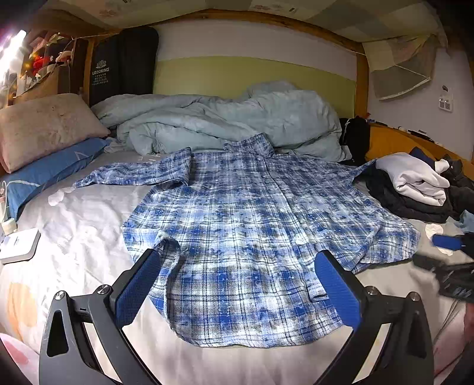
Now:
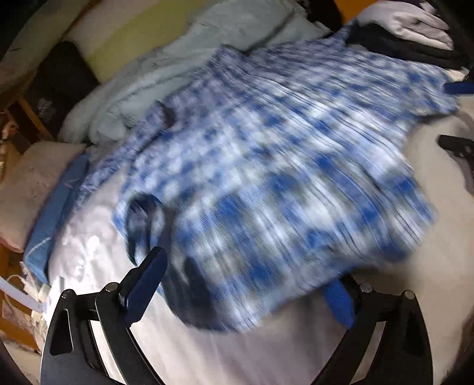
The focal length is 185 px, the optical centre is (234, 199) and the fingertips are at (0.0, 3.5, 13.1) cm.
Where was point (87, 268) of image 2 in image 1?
[75, 247]
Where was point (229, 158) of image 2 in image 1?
[231, 243]
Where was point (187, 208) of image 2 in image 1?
[194, 264]
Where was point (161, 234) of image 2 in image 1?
[172, 272]
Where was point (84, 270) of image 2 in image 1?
[70, 246]
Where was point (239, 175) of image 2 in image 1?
[235, 261]
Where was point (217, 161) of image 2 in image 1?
[222, 240]
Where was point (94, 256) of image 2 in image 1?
[88, 243]
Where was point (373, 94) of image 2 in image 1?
[345, 239]
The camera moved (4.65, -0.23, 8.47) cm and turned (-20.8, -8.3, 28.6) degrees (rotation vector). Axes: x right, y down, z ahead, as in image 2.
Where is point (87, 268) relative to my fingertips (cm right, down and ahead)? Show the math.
In image 1: (75, 247)
Lens distortion: too large to triangulate
Depth ≈ 20.0 cm
Right of the camera ≈ -22.7 cm
Down from the camera ≈ 10.7 cm
From the fingertips = (right, down, depth) - fingertips = (-22.7, 10.7, 20.0) - (0.0, 3.5, 13.1) = (-22.7, 7.2, 6.9) cm
Between the fingers? no
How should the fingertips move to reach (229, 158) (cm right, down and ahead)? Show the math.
In image 1: (231, 243)
Lens distortion: small
Without the rotation = (231, 243) rotated by (20.8, 8.3, -28.6) degrees = (262, 167)
Parallax in x = 262 - 229 = 33 px
Pixels from centre = 262 - 234 = 28 px
Depth = (focal length × move right - pixels from centre × move ahead) / parallax = (185 × 4.65 - 28 × 8.47) / 33 = (860.25 - 237.16) / 33 = 623.09 / 33 = 18.9 cm
Right of the camera = (x - centre x) × depth / focal length = (229 - 234) × 18.9 / 185 = -0.5 cm
Down from the camera = (y - centre y) × depth / focal length = (158 - 199) × 18.9 / 185 = -4.2 cm
From the fingertips = (right, down, depth) - fingertips = (-0.5, -4.2, 18.9) - (0.0, 3.5, 13.1) = (-0.5, -7.7, 5.8) cm
Between the fingers? no
